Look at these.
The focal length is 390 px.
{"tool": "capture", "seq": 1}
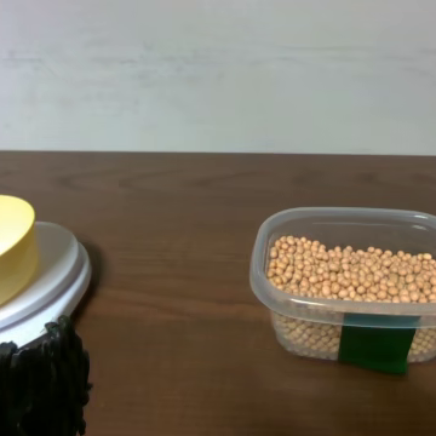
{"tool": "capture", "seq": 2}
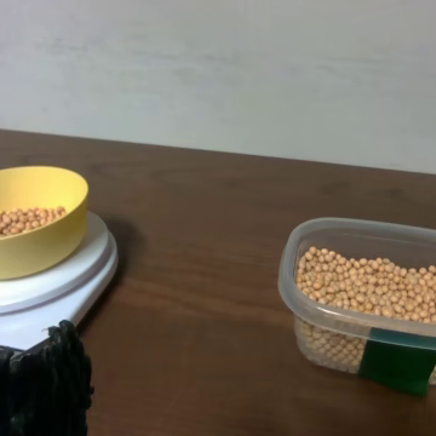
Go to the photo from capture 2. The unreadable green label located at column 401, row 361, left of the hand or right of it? right
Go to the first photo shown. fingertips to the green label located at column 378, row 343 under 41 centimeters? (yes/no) yes
